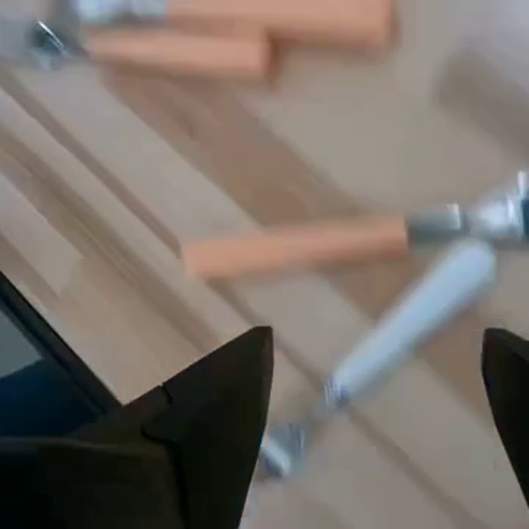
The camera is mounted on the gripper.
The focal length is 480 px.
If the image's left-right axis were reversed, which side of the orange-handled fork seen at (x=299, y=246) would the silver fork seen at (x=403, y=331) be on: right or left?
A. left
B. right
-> A. left
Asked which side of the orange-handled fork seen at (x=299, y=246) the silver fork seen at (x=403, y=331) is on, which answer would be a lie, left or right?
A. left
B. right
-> A. left
